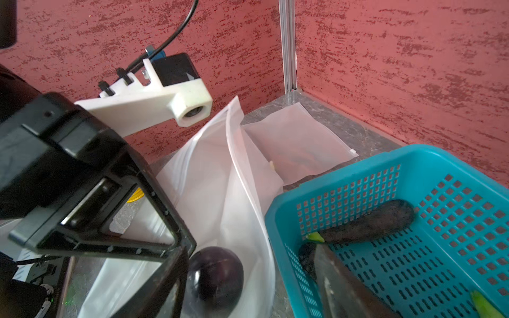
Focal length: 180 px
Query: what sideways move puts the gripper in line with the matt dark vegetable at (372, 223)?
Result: 177 mm right
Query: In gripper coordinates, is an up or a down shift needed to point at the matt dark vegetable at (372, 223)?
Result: down
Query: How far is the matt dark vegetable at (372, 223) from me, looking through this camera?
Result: 263 mm
